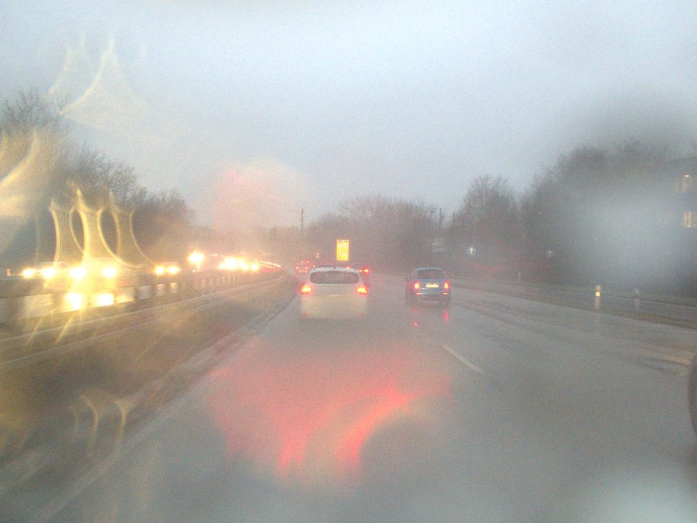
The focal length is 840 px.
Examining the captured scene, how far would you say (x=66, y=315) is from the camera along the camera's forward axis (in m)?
10.2

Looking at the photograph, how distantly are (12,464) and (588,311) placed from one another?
2848 cm

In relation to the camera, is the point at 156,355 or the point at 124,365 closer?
the point at 124,365

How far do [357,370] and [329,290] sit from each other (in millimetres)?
1874

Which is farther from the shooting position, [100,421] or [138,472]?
[100,421]

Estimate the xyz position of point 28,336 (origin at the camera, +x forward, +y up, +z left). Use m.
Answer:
(8.95, -0.75, 3.37)

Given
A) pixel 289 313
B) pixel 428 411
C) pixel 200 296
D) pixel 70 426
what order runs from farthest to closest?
pixel 200 296, pixel 289 313, pixel 428 411, pixel 70 426

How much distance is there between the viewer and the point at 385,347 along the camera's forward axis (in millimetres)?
19291

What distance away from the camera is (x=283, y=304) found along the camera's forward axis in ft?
63.7

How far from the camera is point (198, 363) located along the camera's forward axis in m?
13.3

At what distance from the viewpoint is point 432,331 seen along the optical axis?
32.8m

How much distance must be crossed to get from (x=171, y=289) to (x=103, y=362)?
490 centimetres

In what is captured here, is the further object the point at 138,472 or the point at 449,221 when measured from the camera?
the point at 449,221

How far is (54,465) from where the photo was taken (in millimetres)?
6622

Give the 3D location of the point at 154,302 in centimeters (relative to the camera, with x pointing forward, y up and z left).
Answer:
(1560, -73, 357)

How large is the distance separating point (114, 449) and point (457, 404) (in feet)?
12.4

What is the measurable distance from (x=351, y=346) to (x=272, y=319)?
6.30ft

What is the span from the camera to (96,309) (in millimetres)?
11534

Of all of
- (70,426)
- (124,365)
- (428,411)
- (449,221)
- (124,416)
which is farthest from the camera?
(449,221)

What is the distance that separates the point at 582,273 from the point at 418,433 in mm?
25937

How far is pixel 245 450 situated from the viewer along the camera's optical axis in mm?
6815

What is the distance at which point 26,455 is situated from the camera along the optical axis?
6639mm

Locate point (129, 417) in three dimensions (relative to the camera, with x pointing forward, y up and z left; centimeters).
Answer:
(862, -152, 223)
